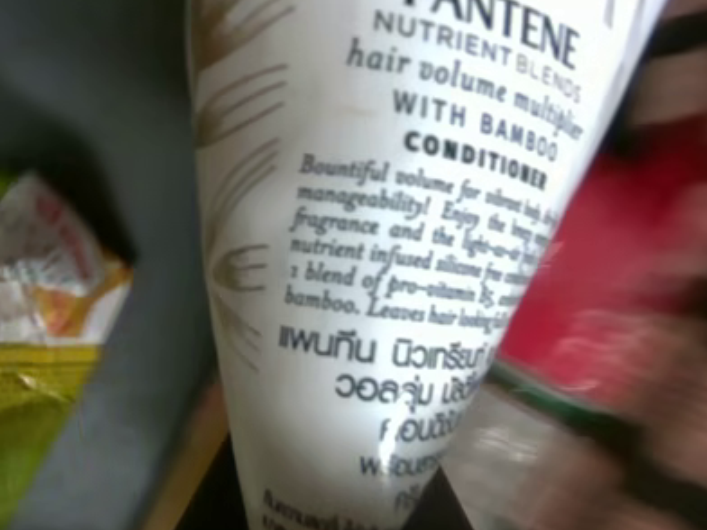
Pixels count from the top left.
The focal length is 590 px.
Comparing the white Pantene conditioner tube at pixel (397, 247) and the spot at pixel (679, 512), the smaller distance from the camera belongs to the white Pantene conditioner tube at pixel (397, 247).
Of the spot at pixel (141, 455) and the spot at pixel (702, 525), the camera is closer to the spot at pixel (702, 525).
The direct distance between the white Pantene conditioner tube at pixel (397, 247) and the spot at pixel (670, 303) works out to 0.094 m.
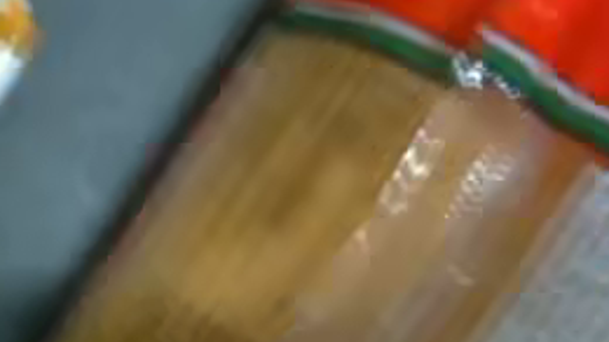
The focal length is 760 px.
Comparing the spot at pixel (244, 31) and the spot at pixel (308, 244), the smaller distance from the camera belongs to the spot at pixel (308, 244).
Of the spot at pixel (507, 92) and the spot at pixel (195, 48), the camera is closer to the spot at pixel (507, 92).
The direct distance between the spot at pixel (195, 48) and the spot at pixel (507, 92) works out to 0.053 m.
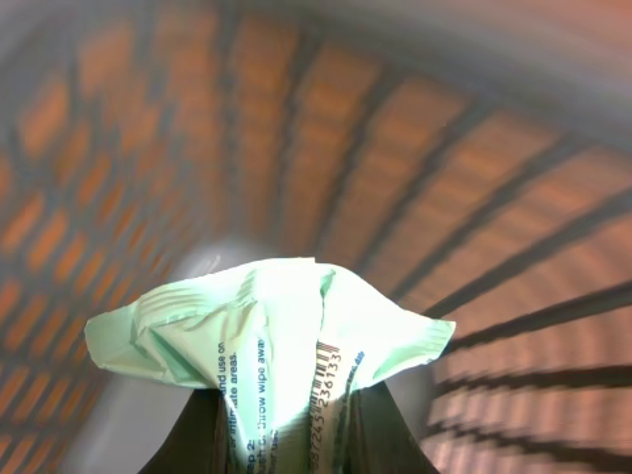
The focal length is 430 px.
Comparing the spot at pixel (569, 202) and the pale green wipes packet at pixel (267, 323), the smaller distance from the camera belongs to the pale green wipes packet at pixel (267, 323).
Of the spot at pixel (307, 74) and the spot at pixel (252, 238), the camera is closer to the spot at pixel (307, 74).
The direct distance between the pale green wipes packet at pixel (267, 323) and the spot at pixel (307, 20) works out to 0.152 m.
